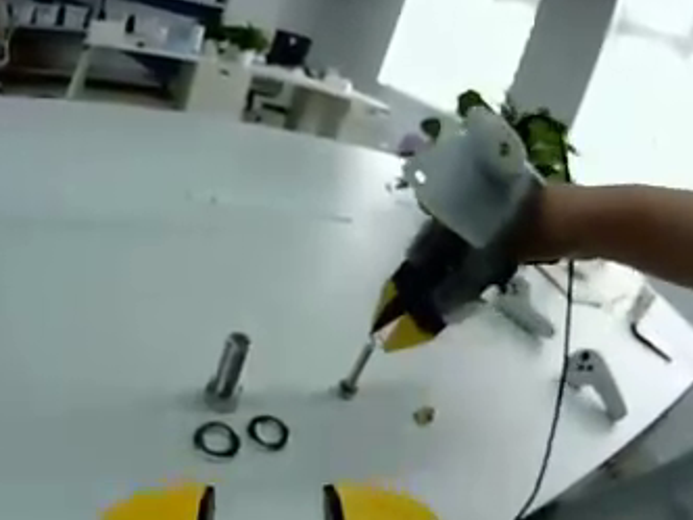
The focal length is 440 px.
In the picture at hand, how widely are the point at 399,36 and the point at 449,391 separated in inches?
173.90

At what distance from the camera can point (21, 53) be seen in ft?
12.430

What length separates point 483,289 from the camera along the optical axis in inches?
12.45

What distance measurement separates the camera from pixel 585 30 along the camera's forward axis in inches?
92.87

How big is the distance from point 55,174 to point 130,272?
0.294 metres

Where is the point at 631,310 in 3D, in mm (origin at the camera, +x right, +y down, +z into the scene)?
(873, 130, 1129)

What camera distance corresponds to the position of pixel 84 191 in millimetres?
559

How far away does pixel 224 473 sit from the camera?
0.938 feet

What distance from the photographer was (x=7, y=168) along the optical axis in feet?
1.757

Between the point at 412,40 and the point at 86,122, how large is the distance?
12.704 ft

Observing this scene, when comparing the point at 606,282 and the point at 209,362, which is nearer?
the point at 209,362

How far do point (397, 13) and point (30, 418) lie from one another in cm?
484.3

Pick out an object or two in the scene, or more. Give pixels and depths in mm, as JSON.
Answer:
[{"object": "small threaded stud", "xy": [353, 374], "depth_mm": 408}]

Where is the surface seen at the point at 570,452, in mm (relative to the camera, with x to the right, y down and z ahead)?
(289, 225, 460)

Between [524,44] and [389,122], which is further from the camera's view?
[389,122]

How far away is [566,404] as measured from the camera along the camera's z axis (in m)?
0.553

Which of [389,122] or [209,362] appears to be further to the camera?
[389,122]

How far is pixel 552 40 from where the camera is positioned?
2601 mm
